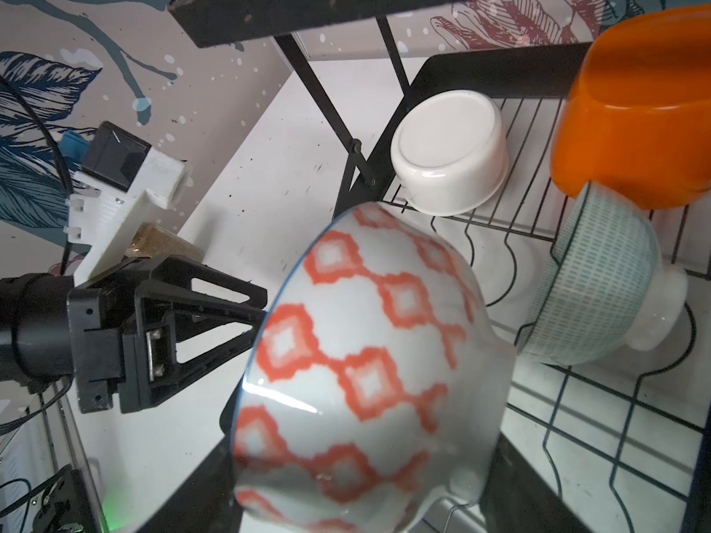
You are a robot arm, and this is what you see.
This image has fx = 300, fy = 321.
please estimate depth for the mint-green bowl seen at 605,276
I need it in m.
It's roughly 0.14 m from the lens.
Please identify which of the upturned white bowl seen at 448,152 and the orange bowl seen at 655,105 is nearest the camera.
The nearer one is the orange bowl.
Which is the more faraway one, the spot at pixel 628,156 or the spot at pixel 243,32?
My answer is the spot at pixel 628,156.
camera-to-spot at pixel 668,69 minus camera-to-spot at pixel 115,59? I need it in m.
Depth difference is -0.30 m.
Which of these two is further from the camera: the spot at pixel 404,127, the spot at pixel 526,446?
The spot at pixel 404,127 is more distant.
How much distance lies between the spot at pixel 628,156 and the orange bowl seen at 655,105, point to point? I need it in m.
That's roughly 0.03 m.
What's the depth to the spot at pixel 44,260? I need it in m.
Roughly 0.49 m from the viewpoint.
